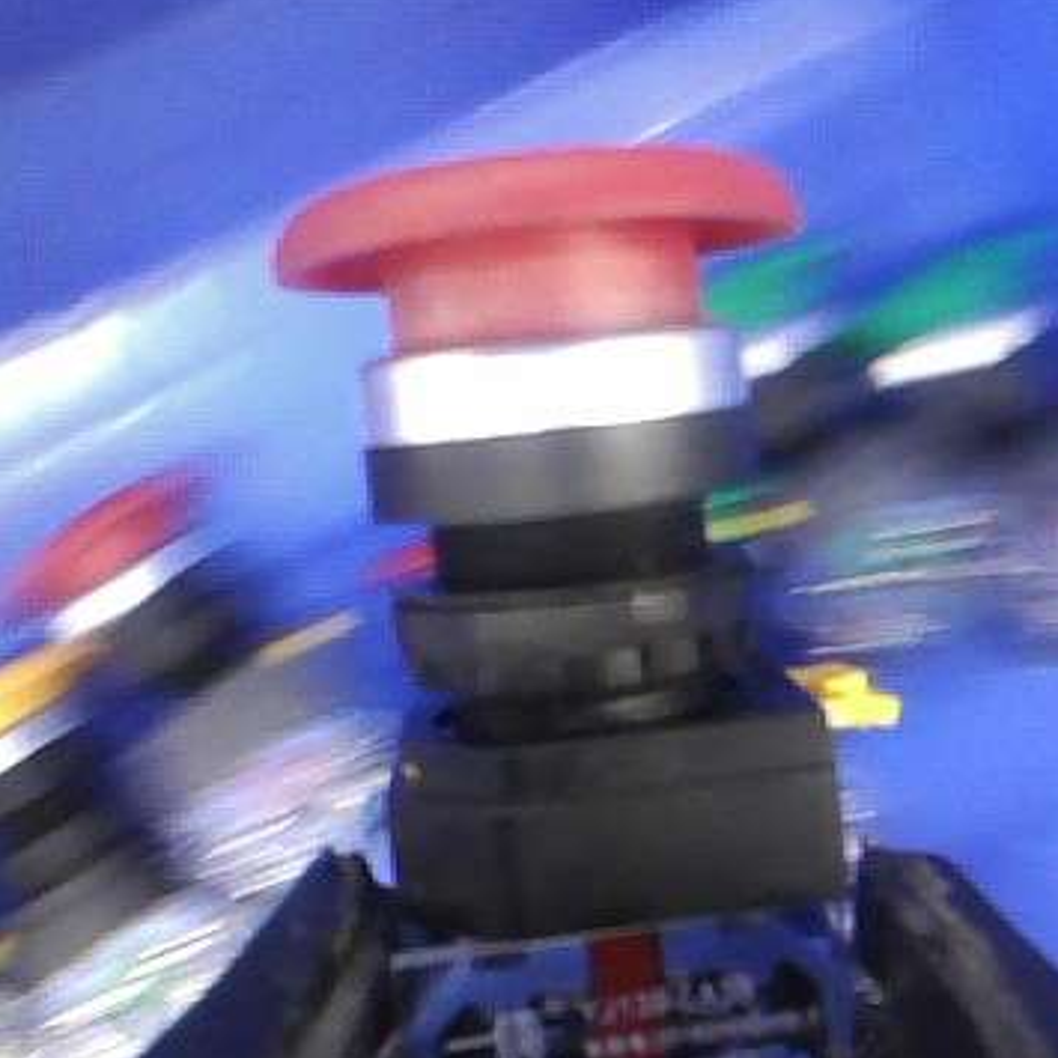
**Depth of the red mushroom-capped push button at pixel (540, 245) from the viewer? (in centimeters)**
It's about 9.5 cm away.

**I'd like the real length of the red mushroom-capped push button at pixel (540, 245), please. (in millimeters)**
I'd say 37 mm.

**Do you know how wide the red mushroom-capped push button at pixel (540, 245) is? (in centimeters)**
1.2 cm

